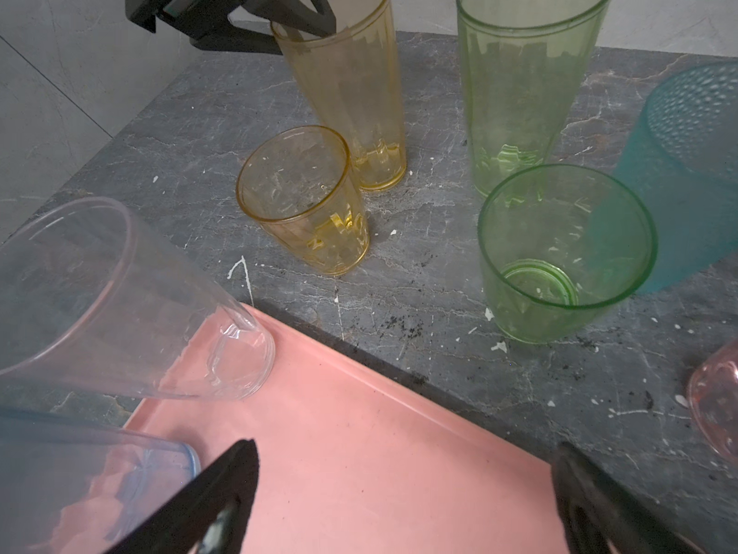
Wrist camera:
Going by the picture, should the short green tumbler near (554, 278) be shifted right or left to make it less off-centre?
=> left
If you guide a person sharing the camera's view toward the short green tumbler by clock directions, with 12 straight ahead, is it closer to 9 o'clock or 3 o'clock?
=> 3 o'clock
